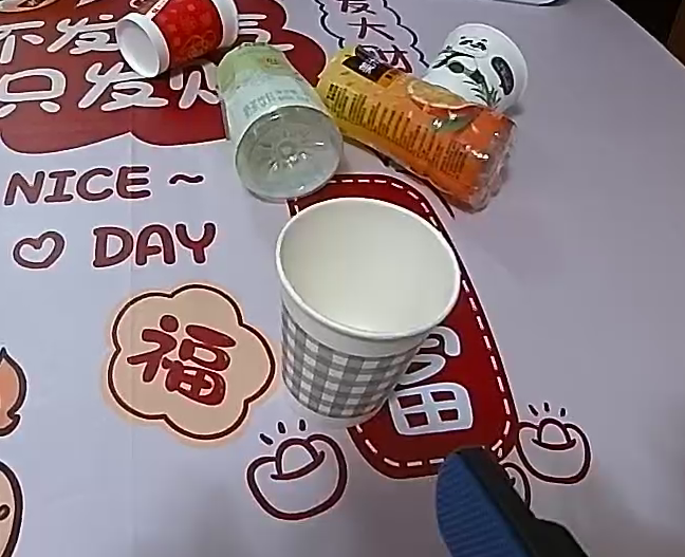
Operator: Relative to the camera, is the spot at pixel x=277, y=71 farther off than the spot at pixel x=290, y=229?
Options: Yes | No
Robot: Yes
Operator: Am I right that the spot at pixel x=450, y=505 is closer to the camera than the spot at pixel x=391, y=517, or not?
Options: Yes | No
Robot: Yes
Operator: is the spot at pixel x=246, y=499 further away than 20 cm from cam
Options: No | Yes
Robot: Yes
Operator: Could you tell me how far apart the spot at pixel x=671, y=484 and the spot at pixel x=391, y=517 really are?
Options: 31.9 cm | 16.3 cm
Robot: 16.3 cm
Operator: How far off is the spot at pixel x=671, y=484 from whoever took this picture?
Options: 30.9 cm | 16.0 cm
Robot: 30.9 cm
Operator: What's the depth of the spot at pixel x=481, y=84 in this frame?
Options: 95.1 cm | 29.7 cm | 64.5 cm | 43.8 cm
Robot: 43.8 cm
